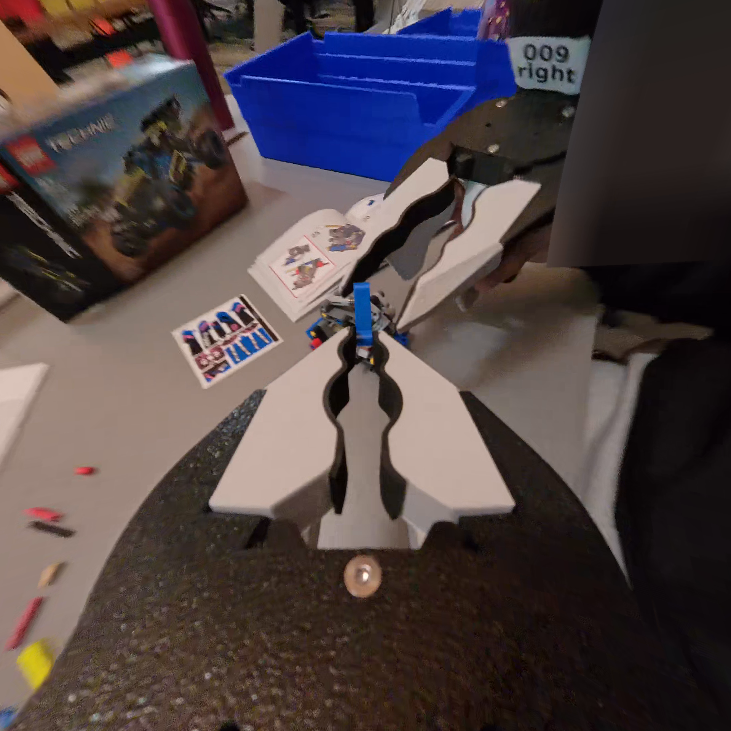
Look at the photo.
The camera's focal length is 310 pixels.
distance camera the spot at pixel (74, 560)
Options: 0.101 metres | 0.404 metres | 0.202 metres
0.202 metres
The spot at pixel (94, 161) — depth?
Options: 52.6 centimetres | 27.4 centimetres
27.4 centimetres
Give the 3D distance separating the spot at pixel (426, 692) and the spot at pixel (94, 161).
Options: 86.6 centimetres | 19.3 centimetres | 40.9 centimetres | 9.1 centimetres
40.9 centimetres
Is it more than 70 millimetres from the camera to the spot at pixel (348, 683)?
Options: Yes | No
No
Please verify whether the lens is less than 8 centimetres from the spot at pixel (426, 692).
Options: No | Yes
Yes
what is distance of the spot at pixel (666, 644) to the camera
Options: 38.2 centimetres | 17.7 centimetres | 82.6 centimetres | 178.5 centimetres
17.7 centimetres
